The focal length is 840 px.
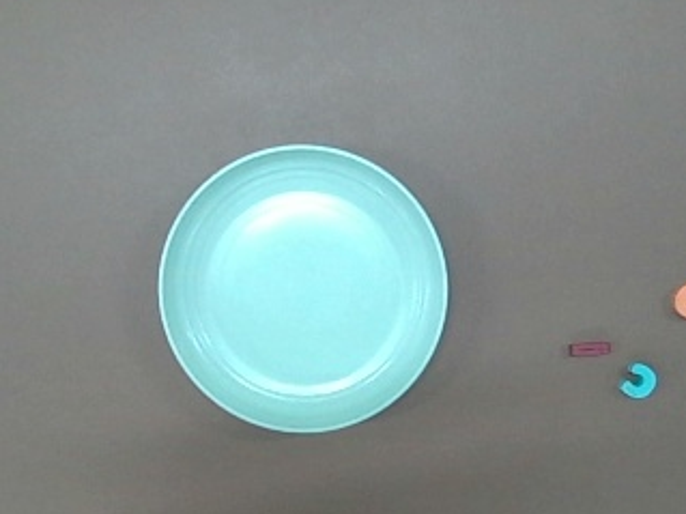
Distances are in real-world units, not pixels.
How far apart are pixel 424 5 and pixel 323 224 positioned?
164 mm

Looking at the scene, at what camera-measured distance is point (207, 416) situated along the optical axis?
1.952ft

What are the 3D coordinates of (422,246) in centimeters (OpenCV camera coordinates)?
(5.4, -0.6, 57.6)

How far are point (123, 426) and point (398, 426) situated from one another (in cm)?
20.0

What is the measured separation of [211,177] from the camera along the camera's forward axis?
0.59 metres

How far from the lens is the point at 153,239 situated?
0.59 meters

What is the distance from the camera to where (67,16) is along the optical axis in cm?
58.0

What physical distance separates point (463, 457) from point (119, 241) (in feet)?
0.96

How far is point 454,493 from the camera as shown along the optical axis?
60.1 centimetres

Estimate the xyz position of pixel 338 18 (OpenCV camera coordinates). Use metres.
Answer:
(-0.004, -0.162, 0.584)

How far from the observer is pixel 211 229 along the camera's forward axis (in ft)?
1.91

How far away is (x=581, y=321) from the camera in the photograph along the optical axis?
0.60 meters

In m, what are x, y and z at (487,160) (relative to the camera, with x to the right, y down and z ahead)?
(0.099, -0.066, 0.592)

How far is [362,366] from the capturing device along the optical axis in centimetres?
58.8

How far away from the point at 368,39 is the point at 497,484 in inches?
12.96

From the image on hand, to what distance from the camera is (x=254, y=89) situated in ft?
1.92

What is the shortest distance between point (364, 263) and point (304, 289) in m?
0.05

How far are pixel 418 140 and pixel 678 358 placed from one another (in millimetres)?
243
